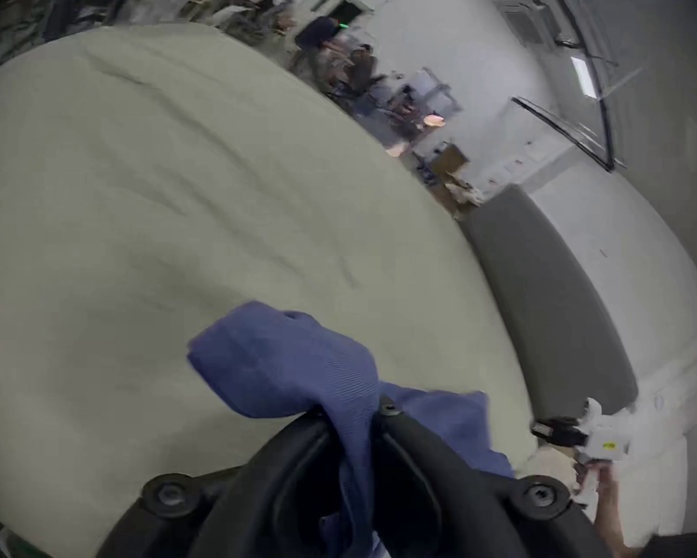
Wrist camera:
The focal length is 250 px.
Distance of the surface at (174, 216) relative to the surface at (240, 223)? Give it in cm. Digits only.
8.1
Pick the farther one: the surface at (240, 223) or the surface at (473, 390).
surface at (473, 390)
What's the distance from my viewpoint to the surface at (218, 437)? Give it in cm. Digits only.
14.8
Less than 300 centimeters between the lens and the surface at (471, 181)?
nope
I need to know which is nearer the camera, the surface at (479, 156) or the surface at (459, 199).
surface at (459, 199)
Along the viewing direction, how far away is the surface at (174, 216)? Give it in cm. Digits only.
21.2
Roughly how far is the surface at (479, 156) from the surface at (218, 437) in the actual scene? Give it in cm. Digits only.
882.3
how far away is the surface at (473, 390) from the surface at (459, 199)
Give it in cm. Digits only.
469.3
